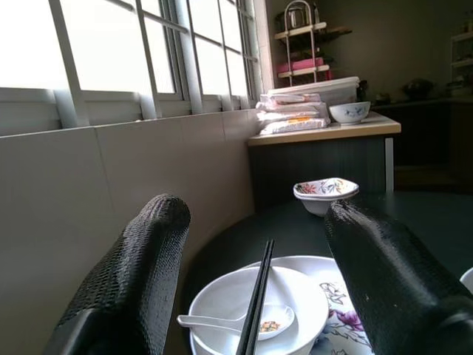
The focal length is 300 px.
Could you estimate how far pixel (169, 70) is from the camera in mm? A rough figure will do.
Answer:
714
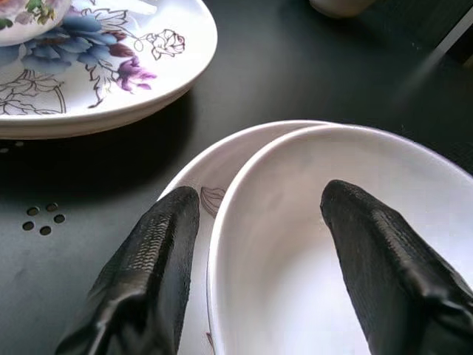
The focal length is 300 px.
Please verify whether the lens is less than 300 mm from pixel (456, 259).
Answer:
Yep
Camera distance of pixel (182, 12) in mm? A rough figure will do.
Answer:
217
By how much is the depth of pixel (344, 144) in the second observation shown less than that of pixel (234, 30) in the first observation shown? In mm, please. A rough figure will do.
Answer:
901
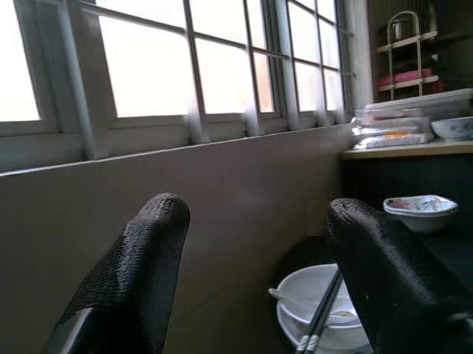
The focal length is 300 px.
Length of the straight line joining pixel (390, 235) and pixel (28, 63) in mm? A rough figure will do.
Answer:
426
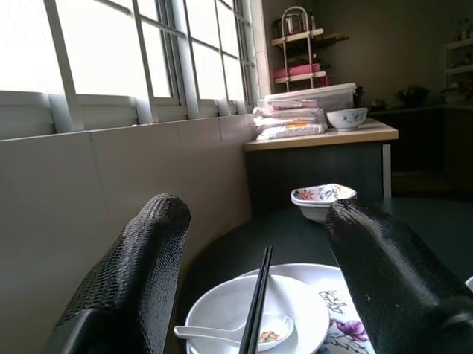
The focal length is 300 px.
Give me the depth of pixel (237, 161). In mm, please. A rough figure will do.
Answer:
822
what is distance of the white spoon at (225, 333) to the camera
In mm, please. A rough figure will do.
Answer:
273
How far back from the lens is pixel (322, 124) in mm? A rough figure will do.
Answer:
898
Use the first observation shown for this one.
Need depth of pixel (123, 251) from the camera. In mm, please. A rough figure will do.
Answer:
67
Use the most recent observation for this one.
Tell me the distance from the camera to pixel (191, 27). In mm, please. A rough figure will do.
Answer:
799
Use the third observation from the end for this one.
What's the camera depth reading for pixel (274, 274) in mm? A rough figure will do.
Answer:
132
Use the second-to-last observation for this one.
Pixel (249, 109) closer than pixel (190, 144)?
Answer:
Nope
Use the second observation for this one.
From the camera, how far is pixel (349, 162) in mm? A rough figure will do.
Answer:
147
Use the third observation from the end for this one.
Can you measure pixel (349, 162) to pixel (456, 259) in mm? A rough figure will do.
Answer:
70
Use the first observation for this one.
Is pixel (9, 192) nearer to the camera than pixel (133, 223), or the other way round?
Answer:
pixel (133, 223)
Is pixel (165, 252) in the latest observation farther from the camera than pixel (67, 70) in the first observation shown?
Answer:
Nope
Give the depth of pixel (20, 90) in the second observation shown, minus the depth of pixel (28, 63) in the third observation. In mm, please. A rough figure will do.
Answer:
-201
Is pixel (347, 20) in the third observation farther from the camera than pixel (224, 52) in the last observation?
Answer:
Yep
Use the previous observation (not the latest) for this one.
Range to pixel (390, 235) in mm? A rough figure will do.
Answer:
71
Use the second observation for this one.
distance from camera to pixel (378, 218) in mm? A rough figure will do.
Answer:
74
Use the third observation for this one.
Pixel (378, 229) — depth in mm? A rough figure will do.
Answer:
74
